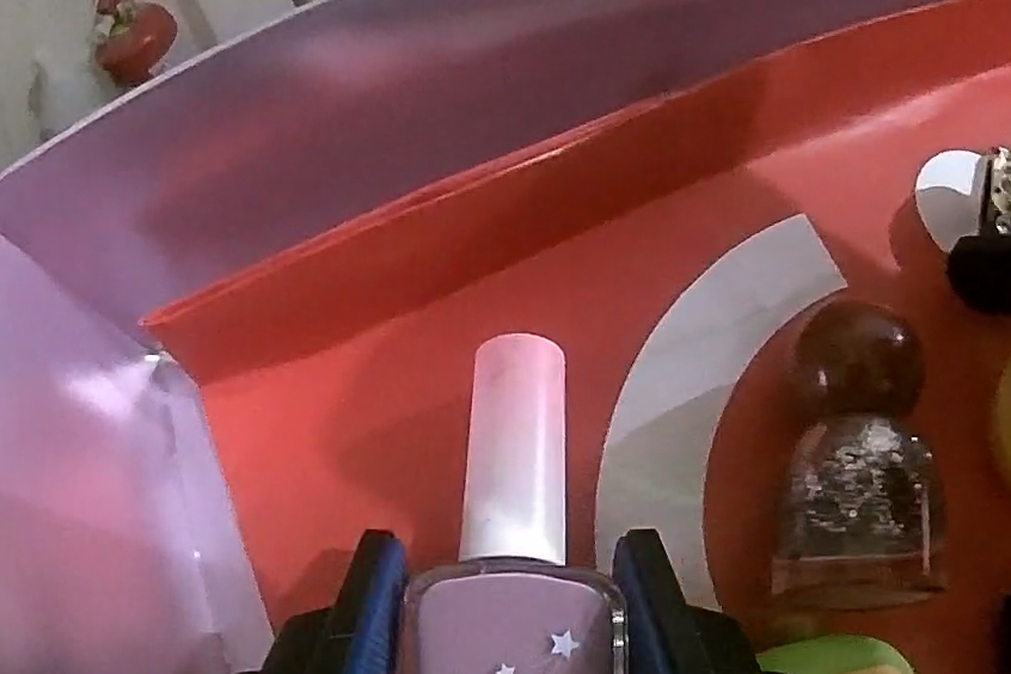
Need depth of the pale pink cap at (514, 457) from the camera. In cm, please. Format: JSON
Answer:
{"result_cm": 12.0}
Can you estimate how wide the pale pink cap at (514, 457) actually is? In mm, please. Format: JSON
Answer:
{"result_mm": 16}
